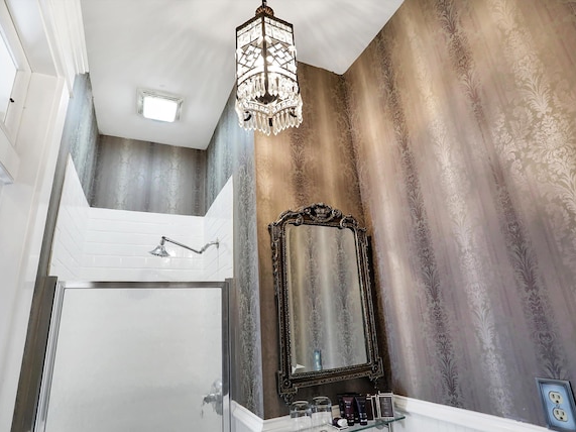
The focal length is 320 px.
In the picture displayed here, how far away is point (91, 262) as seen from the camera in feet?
8.10

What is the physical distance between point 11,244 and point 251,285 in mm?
969

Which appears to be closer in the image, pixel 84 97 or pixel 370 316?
pixel 370 316

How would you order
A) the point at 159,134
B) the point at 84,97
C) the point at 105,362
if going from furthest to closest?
the point at 159,134 → the point at 84,97 → the point at 105,362

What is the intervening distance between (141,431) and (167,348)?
36 centimetres

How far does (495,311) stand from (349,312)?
0.68 meters

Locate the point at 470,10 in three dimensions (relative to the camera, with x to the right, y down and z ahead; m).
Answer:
(0.76, -0.86, 1.33)

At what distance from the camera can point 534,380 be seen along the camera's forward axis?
101 centimetres

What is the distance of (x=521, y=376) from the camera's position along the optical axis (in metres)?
1.05

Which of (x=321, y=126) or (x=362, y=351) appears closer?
(x=362, y=351)

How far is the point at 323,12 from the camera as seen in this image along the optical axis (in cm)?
175

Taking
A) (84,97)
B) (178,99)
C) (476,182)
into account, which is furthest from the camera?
(178,99)

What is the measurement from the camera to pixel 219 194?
247cm

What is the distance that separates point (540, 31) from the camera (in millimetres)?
1076

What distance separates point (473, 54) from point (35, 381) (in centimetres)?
221

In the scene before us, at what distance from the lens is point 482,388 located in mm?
1162

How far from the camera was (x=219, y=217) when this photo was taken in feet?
7.83

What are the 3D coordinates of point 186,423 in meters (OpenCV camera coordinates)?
(-0.49, 1.01, 1.54)

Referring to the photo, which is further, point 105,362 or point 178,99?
point 178,99

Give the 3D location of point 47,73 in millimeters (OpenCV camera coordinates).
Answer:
(-995, -592, 1320)

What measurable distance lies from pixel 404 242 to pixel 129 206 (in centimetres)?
235

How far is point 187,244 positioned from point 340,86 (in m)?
1.80

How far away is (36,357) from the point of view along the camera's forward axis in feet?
4.25
